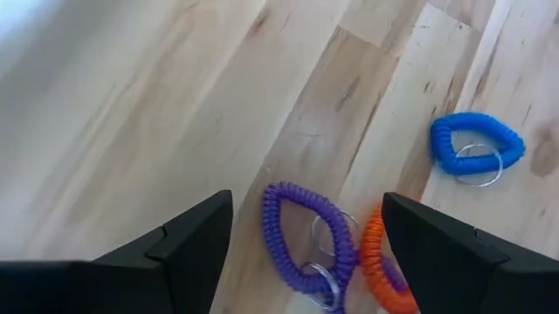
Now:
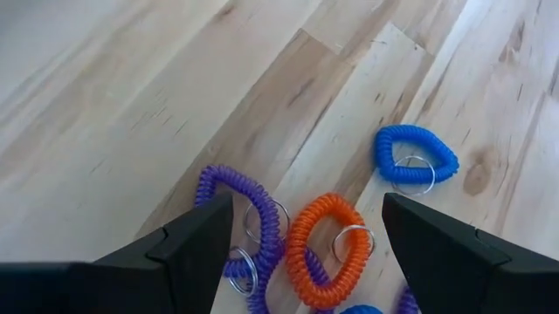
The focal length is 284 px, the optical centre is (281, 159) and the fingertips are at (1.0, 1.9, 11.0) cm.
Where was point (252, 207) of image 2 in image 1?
[319, 221]
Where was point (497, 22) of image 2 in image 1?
out of view
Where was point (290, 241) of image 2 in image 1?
[364, 251]
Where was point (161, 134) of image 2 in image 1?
[218, 158]
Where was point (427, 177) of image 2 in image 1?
[493, 165]
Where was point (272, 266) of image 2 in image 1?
[348, 277]
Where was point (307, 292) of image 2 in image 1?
[390, 301]
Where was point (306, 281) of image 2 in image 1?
[388, 290]
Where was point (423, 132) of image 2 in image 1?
[481, 117]
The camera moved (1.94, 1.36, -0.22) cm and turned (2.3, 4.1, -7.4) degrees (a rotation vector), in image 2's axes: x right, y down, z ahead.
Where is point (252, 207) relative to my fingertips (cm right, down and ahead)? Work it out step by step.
Same point in image 1: (319, 221)
Lens distortion: small
With the camera's turn undone = (319, 221) rotated by (-2.3, -4.1, 7.4) degrees = (290, 236)
Disparity in x = 290 − 252 = 38 px
Pixels from centre = 290 − 281 = 9 px
Depth = (focal length × move right − pixels from centre × move ahead) / disparity = (284 × 1.94 − 9 × (-0.22)) / 38 = (550.96 − (-1.98)) / 38 = 552.94 / 38 = 14.6 cm
Right of the camera = (x − centre x) × depth / focal length = (252 − 281) × 14.6 / 284 = -1.5 cm
Down from the camera = (y − centre y) × depth / focal length = (207 − 159) × 14.6 / 284 = 2.5 cm
Offset = (right, down, depth) − fingertips = (-1.5, 2.5, 14.6) − (1.0, 1.9, 11.0) = (-2.5, 0.6, 3.6) cm
Would closing now pinch that exact spot? no
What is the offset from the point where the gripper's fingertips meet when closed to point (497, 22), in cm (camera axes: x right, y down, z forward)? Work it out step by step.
Same point in image 1: out of view, so can't triangulate
Depth ≈ 22.5 cm
Right of the camera ≈ 17.4 cm
Down from the camera ≈ -11.0 cm
Offset = (right, down, depth) − fingertips = (17.4, -11.0, 22.5) − (1.0, 1.9, 11.0) = (16.4, -12.9, 11.5) cm
Would closing now pinch that exact spot? no
